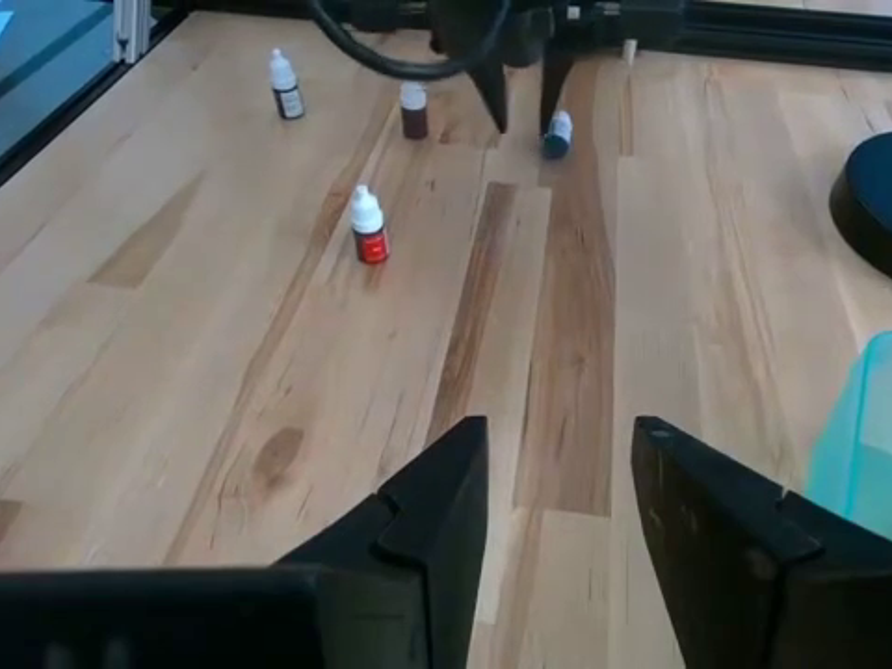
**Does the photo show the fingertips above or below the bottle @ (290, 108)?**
below

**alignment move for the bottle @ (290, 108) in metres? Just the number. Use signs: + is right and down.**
-0.174, -0.057

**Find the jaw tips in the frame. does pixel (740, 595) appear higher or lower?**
lower

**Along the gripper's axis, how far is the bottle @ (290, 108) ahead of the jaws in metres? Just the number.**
0.380

